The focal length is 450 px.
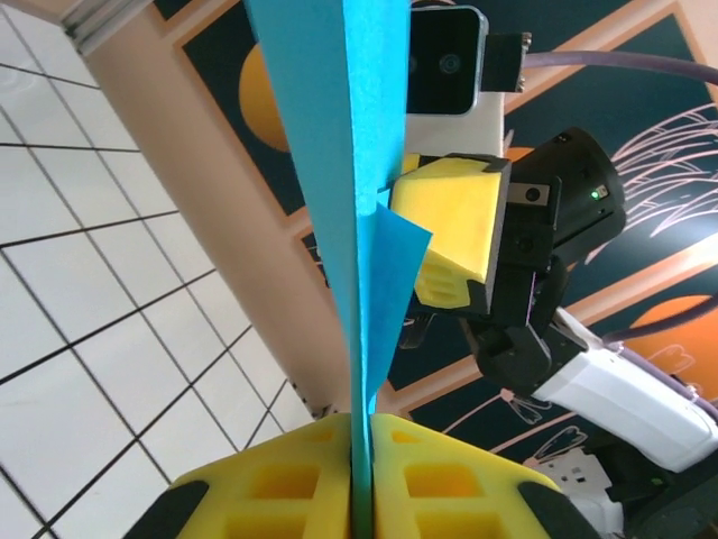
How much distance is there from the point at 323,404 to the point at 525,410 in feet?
1.14

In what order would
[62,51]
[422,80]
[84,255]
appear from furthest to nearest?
1. [62,51]
2. [84,255]
3. [422,80]

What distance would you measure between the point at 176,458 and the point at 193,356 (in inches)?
5.03

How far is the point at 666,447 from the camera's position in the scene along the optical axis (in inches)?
13.87

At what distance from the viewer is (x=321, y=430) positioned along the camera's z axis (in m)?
0.08

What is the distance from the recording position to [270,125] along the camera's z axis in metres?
0.70

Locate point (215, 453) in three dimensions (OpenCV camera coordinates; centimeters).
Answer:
(-15.1, 19.3, 47.2)

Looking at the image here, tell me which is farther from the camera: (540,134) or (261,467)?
(540,134)

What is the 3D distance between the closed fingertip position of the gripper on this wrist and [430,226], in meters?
0.06

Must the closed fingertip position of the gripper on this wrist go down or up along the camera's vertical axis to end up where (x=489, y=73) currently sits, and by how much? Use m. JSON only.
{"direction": "up", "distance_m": 0.119}

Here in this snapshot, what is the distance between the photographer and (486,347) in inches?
11.03

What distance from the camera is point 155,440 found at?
0.41m

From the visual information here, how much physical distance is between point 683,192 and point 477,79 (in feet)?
2.04

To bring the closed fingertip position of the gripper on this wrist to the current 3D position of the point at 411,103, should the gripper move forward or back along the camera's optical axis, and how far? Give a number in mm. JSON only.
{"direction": "forward", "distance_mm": 102}

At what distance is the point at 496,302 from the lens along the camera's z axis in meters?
0.19

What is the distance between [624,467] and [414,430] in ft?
1.38

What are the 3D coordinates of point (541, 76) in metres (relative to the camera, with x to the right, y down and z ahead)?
(0.261, -0.276, 0.623)

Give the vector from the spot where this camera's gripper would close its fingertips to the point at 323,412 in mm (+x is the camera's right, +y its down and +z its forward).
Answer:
(-59, 210, 678)

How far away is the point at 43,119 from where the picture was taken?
49.1 cm

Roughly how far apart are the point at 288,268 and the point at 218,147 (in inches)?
8.87

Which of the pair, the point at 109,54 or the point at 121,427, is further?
the point at 109,54

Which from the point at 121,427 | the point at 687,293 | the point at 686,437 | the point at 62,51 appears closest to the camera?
the point at 686,437

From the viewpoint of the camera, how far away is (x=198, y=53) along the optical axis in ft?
2.25

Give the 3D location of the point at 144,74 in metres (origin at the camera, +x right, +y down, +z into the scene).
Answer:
(-0.338, -0.314, 0.699)

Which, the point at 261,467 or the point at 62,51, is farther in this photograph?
the point at 62,51

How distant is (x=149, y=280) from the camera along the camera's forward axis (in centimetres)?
51.7

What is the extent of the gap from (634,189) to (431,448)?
0.71m
